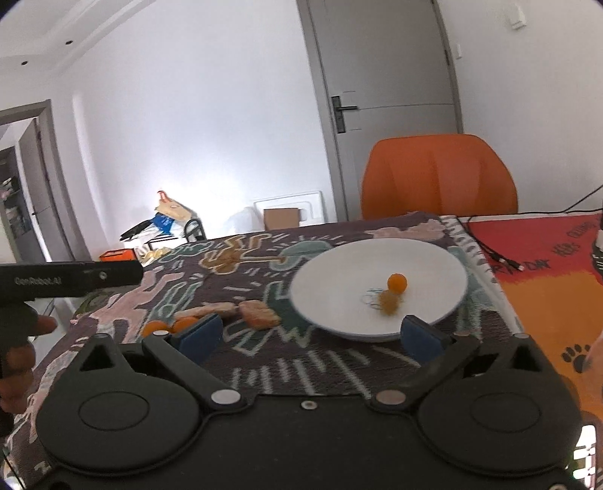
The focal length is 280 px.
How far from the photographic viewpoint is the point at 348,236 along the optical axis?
1.658 feet

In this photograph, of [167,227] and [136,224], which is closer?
[167,227]

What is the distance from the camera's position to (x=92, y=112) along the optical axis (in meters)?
1.760

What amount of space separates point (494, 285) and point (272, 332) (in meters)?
0.276

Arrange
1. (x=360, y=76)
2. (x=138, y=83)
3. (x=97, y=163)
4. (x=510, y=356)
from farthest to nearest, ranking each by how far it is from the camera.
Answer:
(x=97, y=163) → (x=138, y=83) → (x=360, y=76) → (x=510, y=356)

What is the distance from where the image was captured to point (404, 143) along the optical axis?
77.0 centimetres

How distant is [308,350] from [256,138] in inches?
67.07

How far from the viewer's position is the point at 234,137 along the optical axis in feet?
5.721

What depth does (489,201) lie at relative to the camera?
2.242 ft

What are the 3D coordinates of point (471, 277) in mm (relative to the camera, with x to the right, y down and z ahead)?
(208, 37, 316)

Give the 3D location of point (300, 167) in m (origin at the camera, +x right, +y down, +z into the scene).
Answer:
(-0.054, -0.524, 1.760)

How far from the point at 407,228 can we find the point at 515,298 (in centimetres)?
25.9

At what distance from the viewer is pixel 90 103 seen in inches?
67.76

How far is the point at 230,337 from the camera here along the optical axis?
12.56 inches

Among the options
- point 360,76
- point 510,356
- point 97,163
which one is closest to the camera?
point 510,356

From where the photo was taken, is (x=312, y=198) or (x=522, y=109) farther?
(x=312, y=198)

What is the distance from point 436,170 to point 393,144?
0.498ft

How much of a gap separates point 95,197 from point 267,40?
212.5cm

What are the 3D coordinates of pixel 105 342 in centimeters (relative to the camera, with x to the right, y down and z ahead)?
(-6.6, 3.0, 6.9)

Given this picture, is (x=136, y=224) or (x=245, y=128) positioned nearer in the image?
(x=245, y=128)

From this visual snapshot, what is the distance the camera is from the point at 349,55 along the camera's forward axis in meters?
1.406

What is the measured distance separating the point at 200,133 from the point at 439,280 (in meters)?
1.923

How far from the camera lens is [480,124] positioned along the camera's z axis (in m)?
1.199
